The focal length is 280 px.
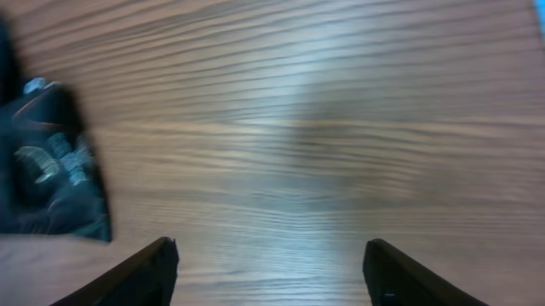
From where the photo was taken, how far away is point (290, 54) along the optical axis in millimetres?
239

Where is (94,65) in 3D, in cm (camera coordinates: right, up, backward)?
(-17.5, 8.6, -27.2)

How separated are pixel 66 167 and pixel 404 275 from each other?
320 millimetres

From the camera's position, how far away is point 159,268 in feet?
0.265

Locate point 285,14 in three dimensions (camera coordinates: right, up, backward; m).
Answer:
(0.013, 0.117, -0.232)

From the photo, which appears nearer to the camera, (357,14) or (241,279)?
(357,14)

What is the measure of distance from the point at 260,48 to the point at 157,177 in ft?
0.547

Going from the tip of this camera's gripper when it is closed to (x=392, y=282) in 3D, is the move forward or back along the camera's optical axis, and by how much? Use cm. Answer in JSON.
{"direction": "back", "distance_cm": 2.0}

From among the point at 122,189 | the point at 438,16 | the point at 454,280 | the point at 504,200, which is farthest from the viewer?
the point at 122,189

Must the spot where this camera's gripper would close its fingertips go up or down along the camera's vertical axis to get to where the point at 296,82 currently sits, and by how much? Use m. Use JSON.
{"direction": "up", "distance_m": 0.097}

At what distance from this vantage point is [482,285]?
25.9 centimetres

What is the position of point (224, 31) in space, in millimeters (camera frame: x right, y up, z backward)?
(-40, 107, -244)

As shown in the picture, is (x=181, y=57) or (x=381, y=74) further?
(x=181, y=57)

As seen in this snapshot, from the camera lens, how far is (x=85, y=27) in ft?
0.867

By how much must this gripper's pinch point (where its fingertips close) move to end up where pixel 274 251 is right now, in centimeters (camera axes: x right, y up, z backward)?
(0.5, -6.9, -19.2)

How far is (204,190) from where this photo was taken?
0.932 feet

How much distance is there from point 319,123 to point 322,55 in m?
0.058

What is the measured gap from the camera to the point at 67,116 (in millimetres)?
280

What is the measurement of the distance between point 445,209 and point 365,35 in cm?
17.0

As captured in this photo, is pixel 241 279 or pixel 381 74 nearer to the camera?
pixel 381 74

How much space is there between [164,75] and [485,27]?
0.272 m

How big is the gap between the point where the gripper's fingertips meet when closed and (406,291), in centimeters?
4.3

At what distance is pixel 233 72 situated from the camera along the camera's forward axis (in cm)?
25.1

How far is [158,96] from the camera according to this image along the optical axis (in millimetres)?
268

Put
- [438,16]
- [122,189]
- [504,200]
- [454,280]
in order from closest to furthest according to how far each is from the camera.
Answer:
[438,16] → [504,200] → [454,280] → [122,189]

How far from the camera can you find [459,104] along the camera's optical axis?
0.742ft

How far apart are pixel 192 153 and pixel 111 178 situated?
10.2 cm
